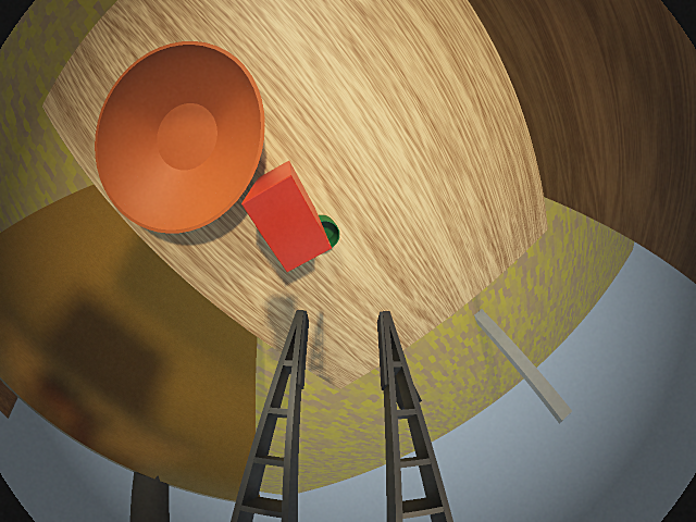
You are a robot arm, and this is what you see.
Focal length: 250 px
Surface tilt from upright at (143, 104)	50°
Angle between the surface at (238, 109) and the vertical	48°
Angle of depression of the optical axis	59°
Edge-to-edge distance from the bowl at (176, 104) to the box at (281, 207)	0.2 in
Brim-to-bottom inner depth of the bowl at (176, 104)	2.1 in
